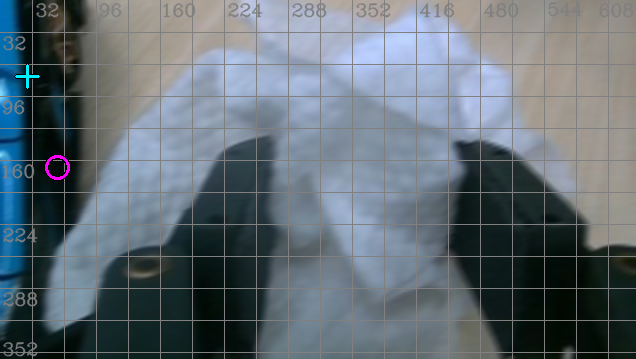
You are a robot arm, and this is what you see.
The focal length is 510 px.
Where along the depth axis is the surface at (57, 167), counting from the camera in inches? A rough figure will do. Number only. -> 4
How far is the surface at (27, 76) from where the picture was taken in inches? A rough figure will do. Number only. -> 4
